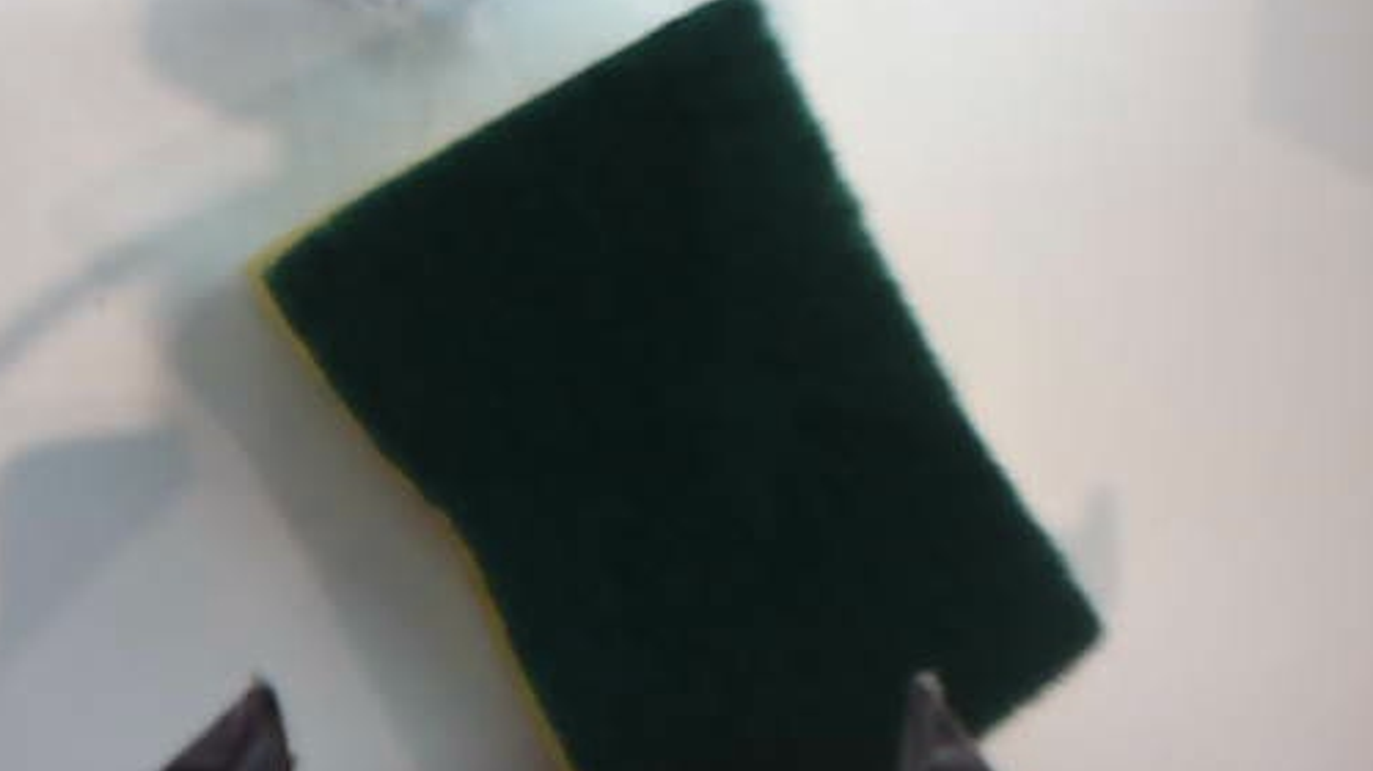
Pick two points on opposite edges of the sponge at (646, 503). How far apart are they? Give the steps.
Actual span ≈ 6.2 cm
Edge pixels: (491, 592), (923, 345)
Span in pixels = √((923 - 491)² + (592 - 345)²) = 498 px
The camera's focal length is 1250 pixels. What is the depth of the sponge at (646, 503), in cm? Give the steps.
Distance from the camera = focal length · actual span / span in pixels = 1250 · 6.2 / 498 = 15.6 cm
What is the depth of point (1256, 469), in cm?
21.9
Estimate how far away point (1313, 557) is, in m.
0.223
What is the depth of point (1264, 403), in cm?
22.1
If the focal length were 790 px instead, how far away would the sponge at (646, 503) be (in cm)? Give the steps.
Distance from the camera = focal length · actual span / span in pixels = 790 · 6.2 / 498 = 9.8 cm
